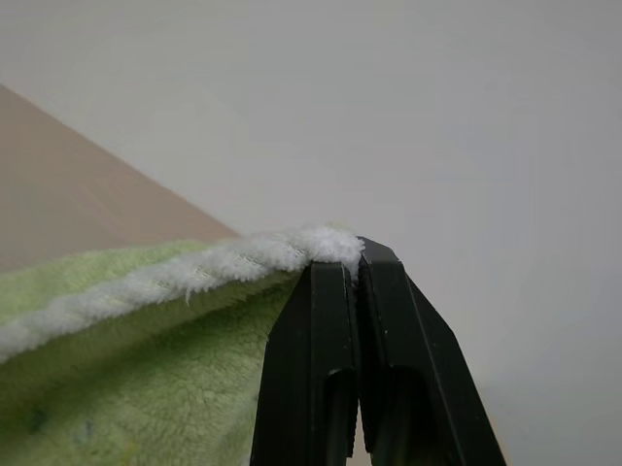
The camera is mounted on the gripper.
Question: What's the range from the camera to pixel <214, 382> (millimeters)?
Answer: 99 mm

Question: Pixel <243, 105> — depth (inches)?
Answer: 22.2 in

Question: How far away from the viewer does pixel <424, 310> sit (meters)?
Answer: 0.071 m

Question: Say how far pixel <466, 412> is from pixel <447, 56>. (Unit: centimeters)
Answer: 50.4 cm

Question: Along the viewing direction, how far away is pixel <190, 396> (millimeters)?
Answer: 99 mm

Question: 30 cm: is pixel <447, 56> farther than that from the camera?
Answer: Yes

